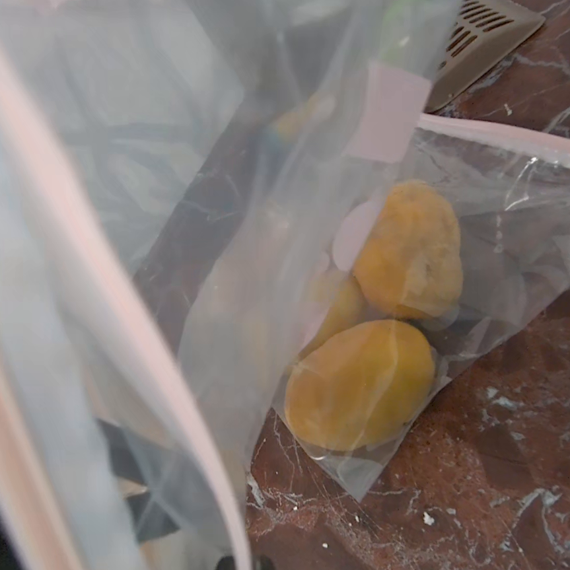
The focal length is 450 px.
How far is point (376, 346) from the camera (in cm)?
24.4
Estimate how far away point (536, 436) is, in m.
0.223
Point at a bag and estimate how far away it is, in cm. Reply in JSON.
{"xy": [500, 176], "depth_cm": 28.7}
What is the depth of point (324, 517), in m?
0.278
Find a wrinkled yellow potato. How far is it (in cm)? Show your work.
Location: (358, 385)
Edges: (285, 416), (433, 357)
Span in pixels = sqrt((433 - 285)^2 + (416 - 357)^2) = 159 px
Physical span: about 8.8 cm
Depth = focal length * physical span / span in pixels = 450 * 8.8 / 159 = 24.9 cm
